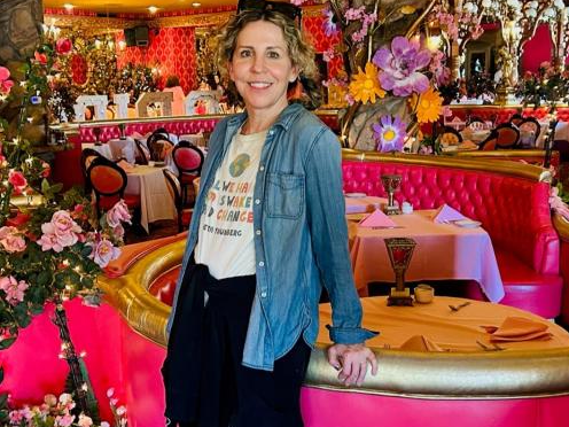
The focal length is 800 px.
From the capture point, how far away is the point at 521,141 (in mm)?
12086

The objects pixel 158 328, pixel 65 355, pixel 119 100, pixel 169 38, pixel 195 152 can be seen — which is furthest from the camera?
pixel 169 38

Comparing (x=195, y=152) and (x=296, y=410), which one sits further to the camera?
(x=195, y=152)

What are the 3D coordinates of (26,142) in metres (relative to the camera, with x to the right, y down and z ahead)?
(-0.85, -0.23, 2.64)

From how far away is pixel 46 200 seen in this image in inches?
99.2

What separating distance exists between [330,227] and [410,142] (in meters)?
4.06

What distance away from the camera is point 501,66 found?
1874cm

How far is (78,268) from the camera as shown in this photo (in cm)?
254

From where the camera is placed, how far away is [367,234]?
4298 mm

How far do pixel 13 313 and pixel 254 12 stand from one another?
4.43 feet

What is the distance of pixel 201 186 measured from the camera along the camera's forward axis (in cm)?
191

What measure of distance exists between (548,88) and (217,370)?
14.5m

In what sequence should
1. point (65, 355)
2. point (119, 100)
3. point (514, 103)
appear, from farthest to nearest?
1. point (514, 103)
2. point (119, 100)
3. point (65, 355)

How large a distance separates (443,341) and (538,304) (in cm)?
226

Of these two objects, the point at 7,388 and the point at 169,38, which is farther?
the point at 169,38

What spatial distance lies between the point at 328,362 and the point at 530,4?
15.6 meters

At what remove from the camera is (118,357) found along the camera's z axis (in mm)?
2841

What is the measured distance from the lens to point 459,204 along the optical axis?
5.48 m

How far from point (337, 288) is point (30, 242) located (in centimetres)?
124

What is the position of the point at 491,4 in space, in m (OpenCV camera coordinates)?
(3.82, -3.86, 14.85)

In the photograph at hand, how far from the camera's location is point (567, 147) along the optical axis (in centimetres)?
1246

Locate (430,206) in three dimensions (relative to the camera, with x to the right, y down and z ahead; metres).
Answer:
(1.01, -0.05, 5.52)

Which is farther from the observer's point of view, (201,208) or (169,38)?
(169,38)
